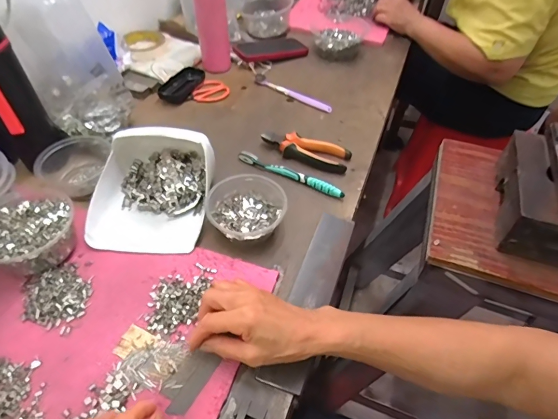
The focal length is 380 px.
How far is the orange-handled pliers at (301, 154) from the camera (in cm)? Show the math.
Edge pixels: (260, 137), (345, 165)
Physical span across the line of sight ~ 15.0 cm
Apparent span = sqrt((345 - 260)**2 + (165 - 137)**2) = 89 px
Distance from the camera = focal length * physical span / apparent span = 380 * 15.0 / 89 = 64.0 cm
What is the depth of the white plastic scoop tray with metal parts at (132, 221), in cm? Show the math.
Edge pixels: (94, 190), (209, 190)
Physical span across the line of sight ~ 15.9 cm
Apparent span = 209 - 94 = 115 px
Distance from the camera = focal length * physical span / apparent span = 380 * 15.9 / 115 = 52.5 cm
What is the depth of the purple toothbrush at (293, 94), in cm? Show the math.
Edge pixels: (254, 76), (331, 111)
Physical span across the line of sight ~ 17.1 cm
Apparent span = sqrt((331 - 254)**2 + (111 - 76)**2) = 85 px
Distance from the camera = focal length * physical span / apparent span = 380 * 17.1 / 85 = 76.4 cm
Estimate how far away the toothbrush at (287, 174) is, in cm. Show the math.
Edge pixels: (238, 154), (345, 195)
Physical span across the line of sight ~ 18.1 cm
Apparent span = sqrt((345 - 238)**2 + (195 - 154)**2) = 115 px
Distance from the camera = focal length * physical span / apparent span = 380 * 18.1 / 115 = 59.8 cm
